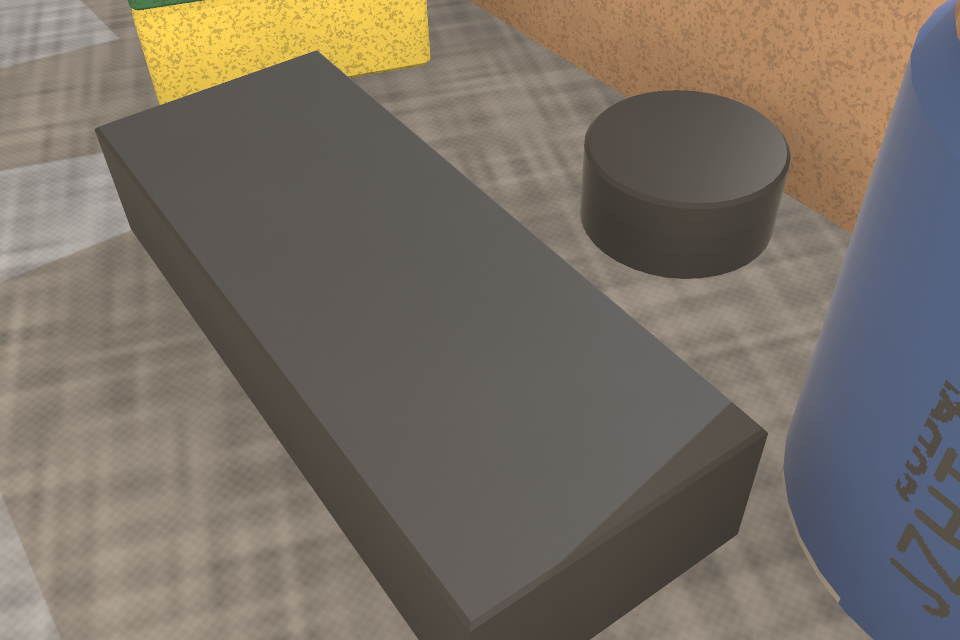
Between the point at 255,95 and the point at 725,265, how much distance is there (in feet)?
0.407

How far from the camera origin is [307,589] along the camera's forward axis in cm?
17.8

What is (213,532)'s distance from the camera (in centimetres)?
18.7

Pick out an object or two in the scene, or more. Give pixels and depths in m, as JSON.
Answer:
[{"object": "block", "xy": [431, 360], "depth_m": 0.173}]

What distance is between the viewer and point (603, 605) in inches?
6.40

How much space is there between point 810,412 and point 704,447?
0.076 ft

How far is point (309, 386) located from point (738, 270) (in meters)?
0.119

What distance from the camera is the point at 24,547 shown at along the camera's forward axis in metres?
0.186

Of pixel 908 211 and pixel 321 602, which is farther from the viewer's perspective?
pixel 321 602

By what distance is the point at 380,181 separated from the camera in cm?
21.2

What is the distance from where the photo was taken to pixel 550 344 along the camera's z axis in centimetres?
17.6

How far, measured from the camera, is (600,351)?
0.174m

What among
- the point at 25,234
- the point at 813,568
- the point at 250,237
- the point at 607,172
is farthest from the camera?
the point at 25,234

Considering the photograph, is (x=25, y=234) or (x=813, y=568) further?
(x=25, y=234)

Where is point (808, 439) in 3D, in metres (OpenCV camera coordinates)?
(0.058, 0.021, 0.167)

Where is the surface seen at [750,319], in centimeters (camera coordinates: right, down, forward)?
(6.4, 0.0, 22.5)

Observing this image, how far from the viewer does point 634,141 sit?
23.7cm

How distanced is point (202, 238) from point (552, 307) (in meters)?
0.075
